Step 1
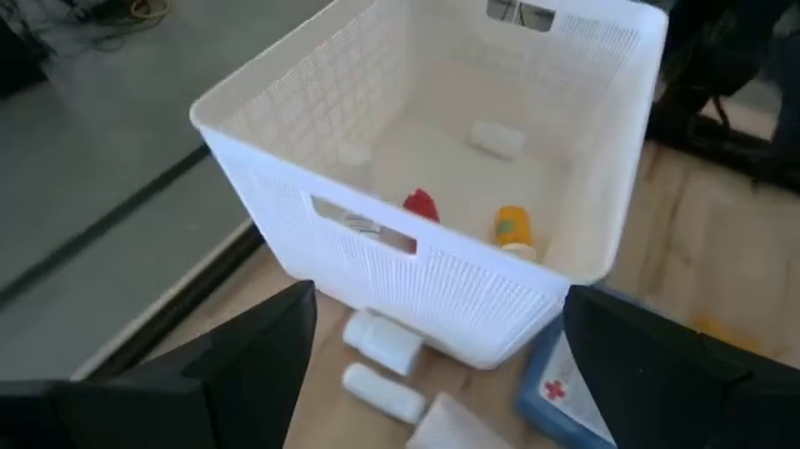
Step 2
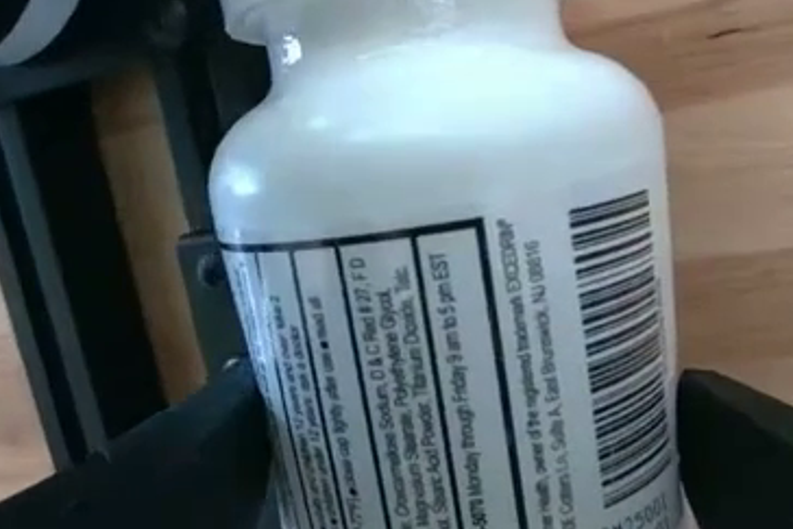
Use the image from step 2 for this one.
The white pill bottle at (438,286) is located 37 mm from the end effector's fingertips.
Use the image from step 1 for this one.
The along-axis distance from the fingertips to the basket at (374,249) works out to 168 mm.
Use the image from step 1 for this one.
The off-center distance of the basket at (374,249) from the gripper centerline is 31 mm left.
